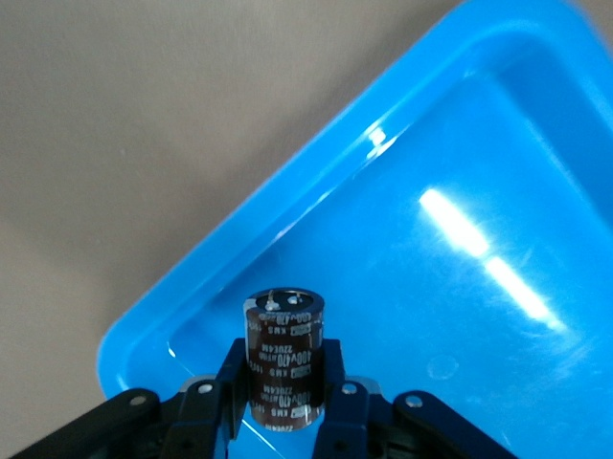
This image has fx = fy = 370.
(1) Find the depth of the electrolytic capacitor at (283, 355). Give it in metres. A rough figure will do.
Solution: Estimated at 0.13 metres.
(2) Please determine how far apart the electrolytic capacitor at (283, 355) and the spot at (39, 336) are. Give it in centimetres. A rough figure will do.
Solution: Just about 17 centimetres.
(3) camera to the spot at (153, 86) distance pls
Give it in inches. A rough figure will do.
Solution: About 7 inches.
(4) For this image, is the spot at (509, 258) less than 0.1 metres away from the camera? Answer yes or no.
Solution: No.
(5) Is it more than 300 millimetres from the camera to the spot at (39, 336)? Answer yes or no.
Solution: No.
